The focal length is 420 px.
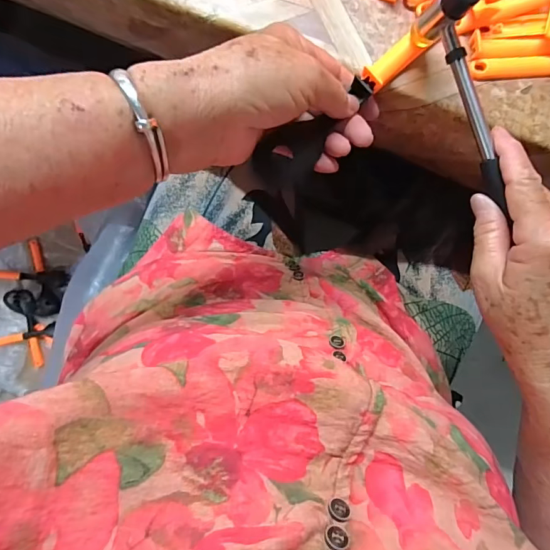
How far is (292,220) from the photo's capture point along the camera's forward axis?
495 mm

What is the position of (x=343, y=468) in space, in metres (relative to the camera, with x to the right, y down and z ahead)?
(0.037, 0.101, 0.217)

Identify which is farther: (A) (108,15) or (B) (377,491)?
(A) (108,15)

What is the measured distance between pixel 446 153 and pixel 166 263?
0.914 ft

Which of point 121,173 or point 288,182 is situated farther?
point 288,182

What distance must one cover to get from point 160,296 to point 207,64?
0.23 m

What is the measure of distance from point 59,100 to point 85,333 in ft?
0.85

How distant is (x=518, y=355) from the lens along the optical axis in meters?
0.25

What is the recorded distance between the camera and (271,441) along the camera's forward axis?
212 mm

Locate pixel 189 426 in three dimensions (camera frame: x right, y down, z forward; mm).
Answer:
(-39, 70, 202)

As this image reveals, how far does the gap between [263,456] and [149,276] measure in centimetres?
25.3

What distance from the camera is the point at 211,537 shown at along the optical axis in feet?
0.56

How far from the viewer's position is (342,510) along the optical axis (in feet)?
0.65

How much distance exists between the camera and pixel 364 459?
22.4 cm

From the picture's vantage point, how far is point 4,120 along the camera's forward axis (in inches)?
7.36

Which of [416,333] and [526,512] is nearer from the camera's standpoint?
[526,512]

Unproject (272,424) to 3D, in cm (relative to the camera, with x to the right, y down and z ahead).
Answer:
(0.0, 7.6, 21.5)

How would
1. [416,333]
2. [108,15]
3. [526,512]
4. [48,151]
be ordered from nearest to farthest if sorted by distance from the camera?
1. [48,151]
2. [526,512]
3. [108,15]
4. [416,333]

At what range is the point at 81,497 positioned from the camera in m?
0.17

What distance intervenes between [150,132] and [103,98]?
0.92 inches

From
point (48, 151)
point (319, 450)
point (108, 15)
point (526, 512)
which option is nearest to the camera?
point (48, 151)

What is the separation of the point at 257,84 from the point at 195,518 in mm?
205

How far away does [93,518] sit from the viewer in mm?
166
